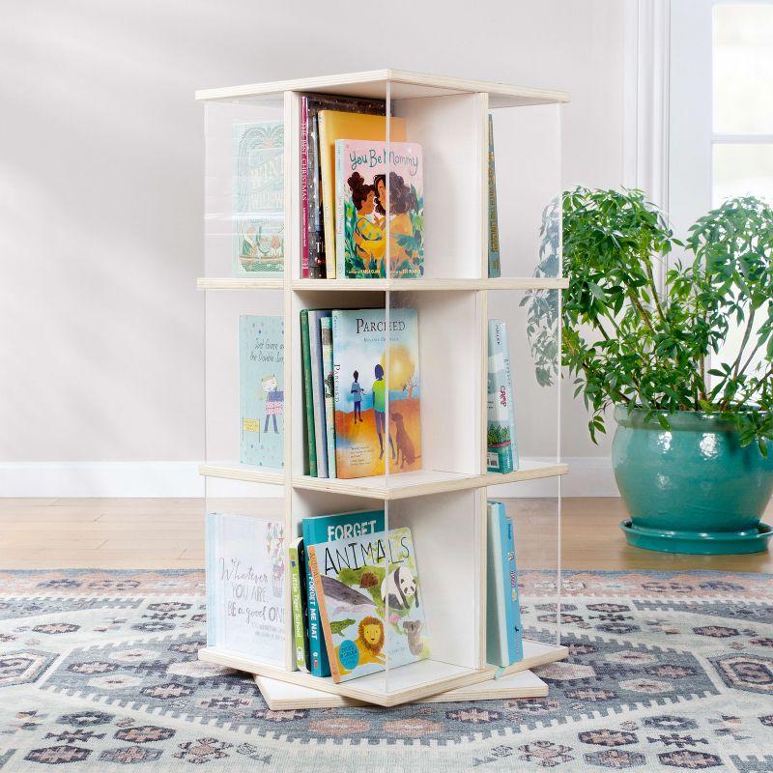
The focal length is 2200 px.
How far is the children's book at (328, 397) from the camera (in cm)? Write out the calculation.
Edges: (326, 317), (332, 478)
Actual span ≈ 19.9 cm
Span in the image = sqrt((332 - 326)^2 + (478 - 317)^2) = 161 px
Depth = focal length * actual span / span in the image = 2200 * 19.9 / 161 = 271.9 cm
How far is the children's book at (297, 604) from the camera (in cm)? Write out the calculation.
Edges: (296, 537), (301, 671)
Actual span ≈ 16.8 cm
Span in the image = sqrt((301 - 296)^2 + (671 - 537)^2) = 134 px
Depth = focal length * actual span / span in the image = 2200 * 16.8 / 134 = 275.8 cm
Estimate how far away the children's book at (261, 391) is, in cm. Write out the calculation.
Edges: (262, 315), (263, 467)
Actual span ≈ 19.3 cm
Span in the image = sqrt((263 - 262)^2 + (467 - 315)^2) = 152 px
Depth = focal length * actual span / span in the image = 2200 * 19.3 / 152 = 279.3 cm
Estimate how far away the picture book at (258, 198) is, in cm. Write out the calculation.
Edges: (259, 122), (258, 275)
Actual span ≈ 19.3 cm
Span in the image = sqrt((259 - 258)^2 + (275 - 122)^2) = 153 px
Depth = focal length * actual span / span in the image = 2200 * 19.3 / 153 = 277.5 cm
